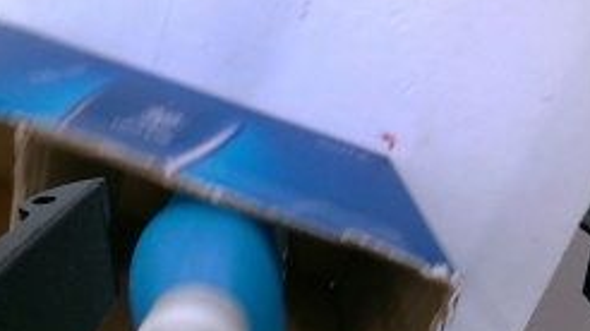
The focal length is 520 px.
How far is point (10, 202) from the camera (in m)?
0.310
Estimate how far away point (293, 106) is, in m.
0.327
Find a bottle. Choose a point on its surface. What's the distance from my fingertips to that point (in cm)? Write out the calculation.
Where the fingertips would meet: pixel (349, 224), depth ≈ 11.4 cm
Bottle: pixel (207, 260), depth ≈ 16.6 cm
Ahead = object depth - fingertip depth = 16.6 - 11.4 = 5.2 cm
Right of the fingertips ≈ -4.1 cm
Down from the fingertips ≈ 1.5 cm
Total distance = √(ahead² + right² + down²) = √(5.2² + (-4.1)² + 1.5²) = 6.8 cm
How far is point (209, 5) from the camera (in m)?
0.307
